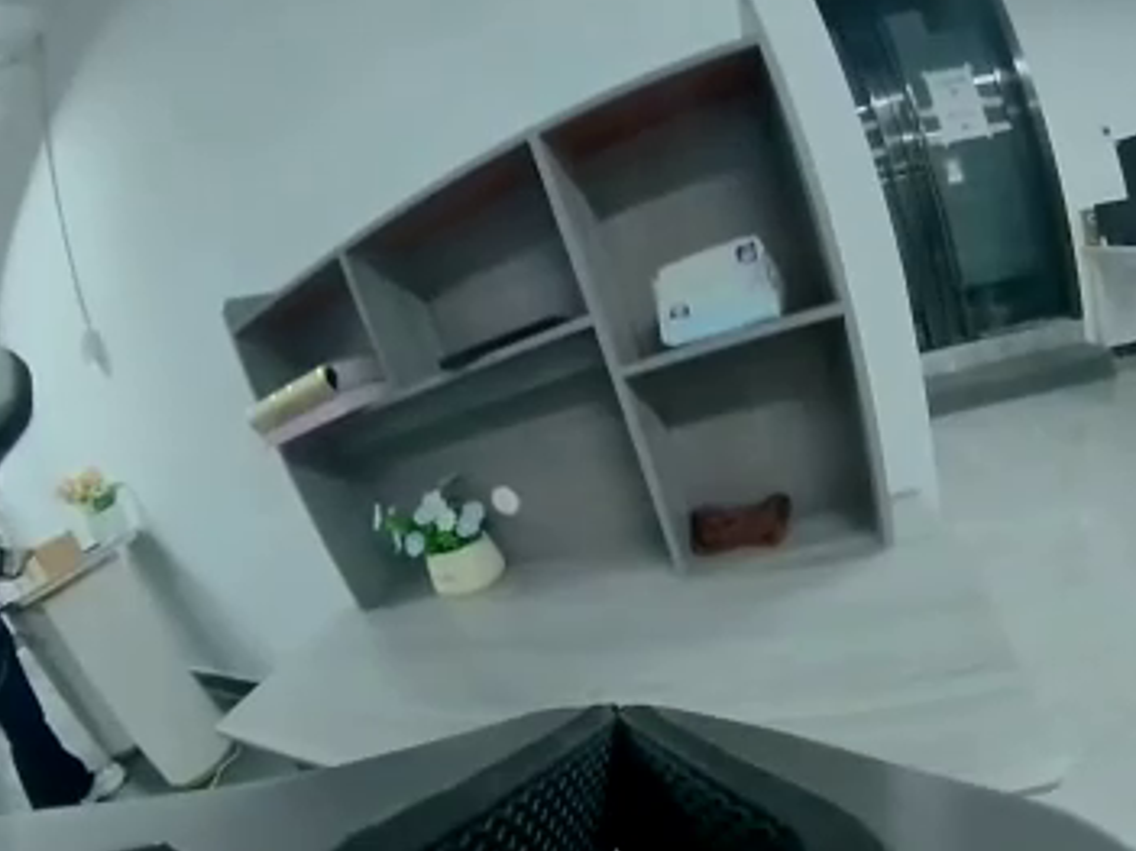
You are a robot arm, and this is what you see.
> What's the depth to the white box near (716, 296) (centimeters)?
49.2 centimeters.
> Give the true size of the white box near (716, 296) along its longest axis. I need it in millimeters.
I'd put the white box near (716, 296) at 136 millimeters.
